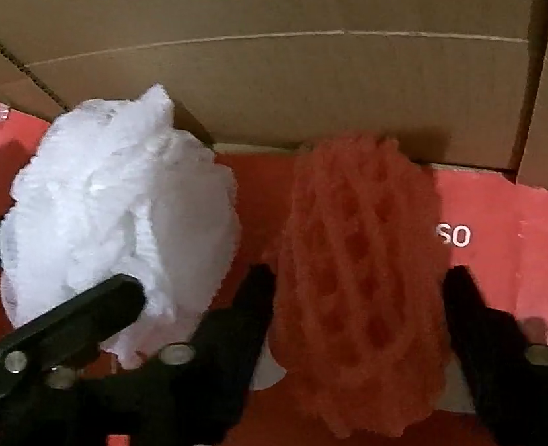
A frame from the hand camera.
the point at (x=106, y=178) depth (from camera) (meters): 0.130
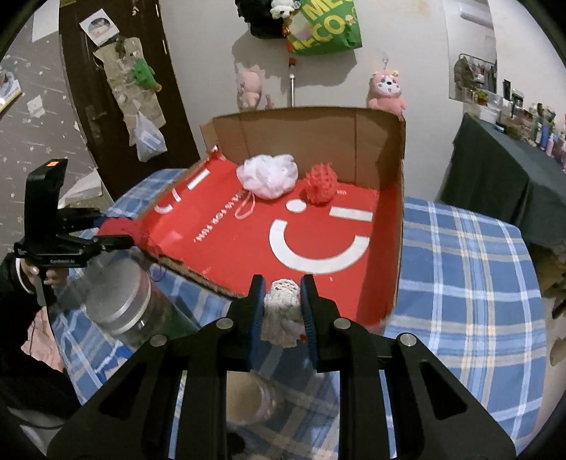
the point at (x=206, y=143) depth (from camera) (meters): 0.401
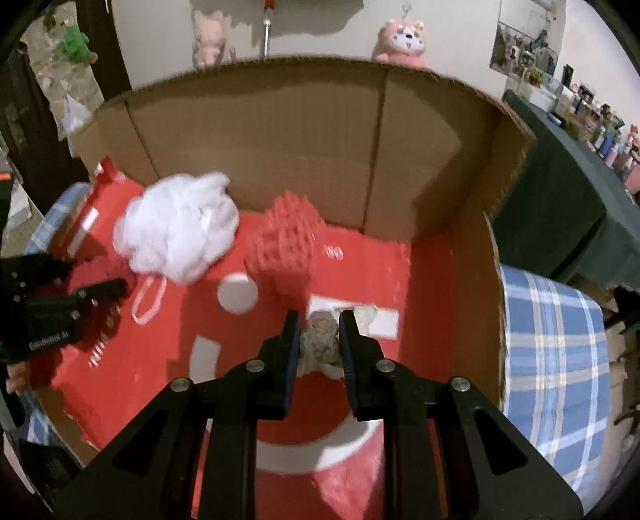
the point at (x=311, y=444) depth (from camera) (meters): 0.120
